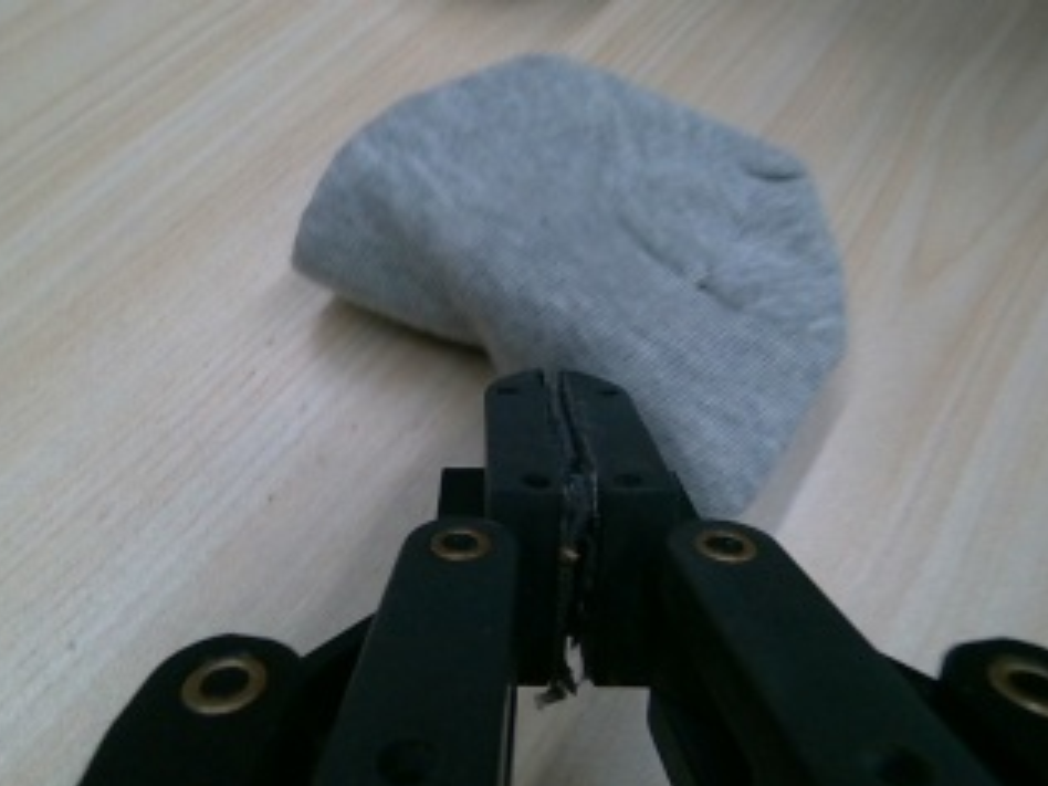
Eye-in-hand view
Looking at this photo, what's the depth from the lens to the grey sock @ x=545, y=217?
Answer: Depth: 117 millimetres.
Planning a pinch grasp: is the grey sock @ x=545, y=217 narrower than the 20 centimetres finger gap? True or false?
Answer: True.
